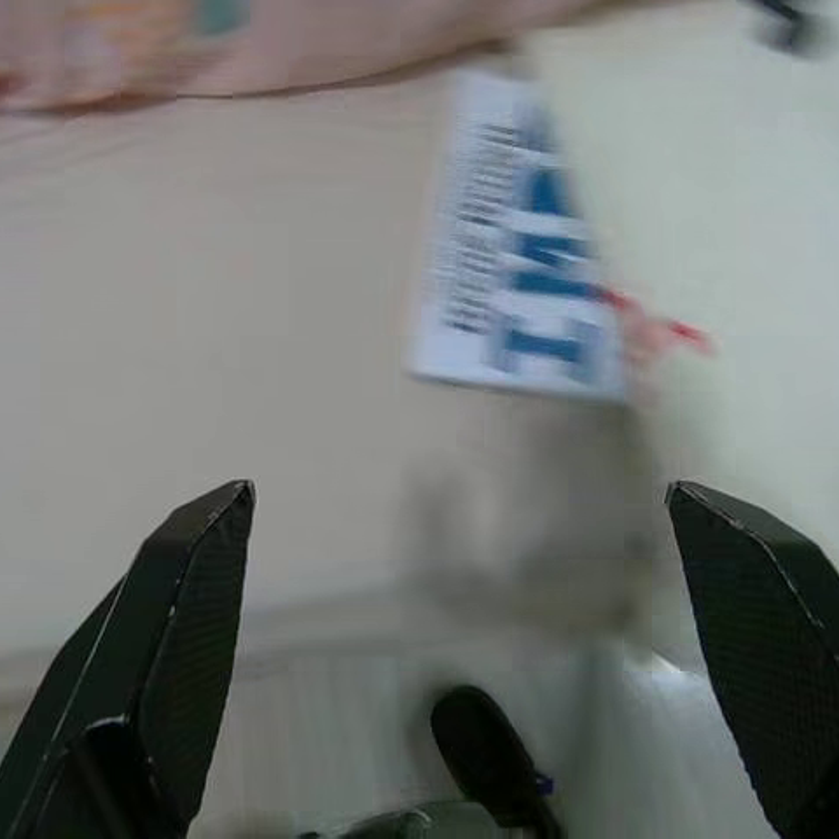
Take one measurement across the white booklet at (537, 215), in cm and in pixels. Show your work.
Actual size ≈ 12.0 cm
Opposite edges: (516, 391), (549, 116)
Size in pixels = sqrt((549 - 516)^2 + (391 - 116)^2) = 277 px
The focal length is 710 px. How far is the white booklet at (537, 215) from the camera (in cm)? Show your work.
Distance from the camera = focal length * actual size / size in pixels = 710 * 12.0 / 277 = 30.8 cm
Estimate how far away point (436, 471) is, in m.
0.283
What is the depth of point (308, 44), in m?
0.321
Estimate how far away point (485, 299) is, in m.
0.288
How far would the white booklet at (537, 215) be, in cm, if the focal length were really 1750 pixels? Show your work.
Distance from the camera = focal length * actual size / size in pixels = 1750 * 12.0 / 277 = 75.8 cm
